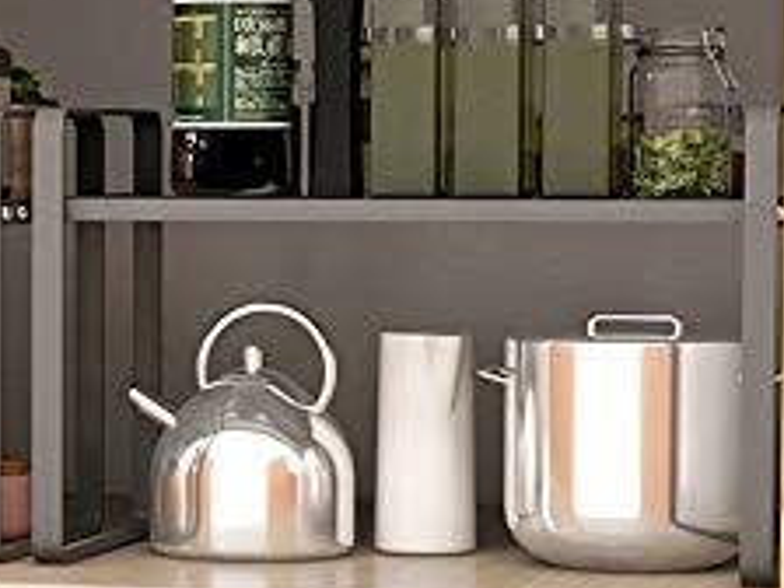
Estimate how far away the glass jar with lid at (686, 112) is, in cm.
259.6
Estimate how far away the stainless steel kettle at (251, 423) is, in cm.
260.5
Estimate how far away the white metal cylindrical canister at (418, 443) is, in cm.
263.9
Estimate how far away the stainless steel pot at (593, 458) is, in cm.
250.8
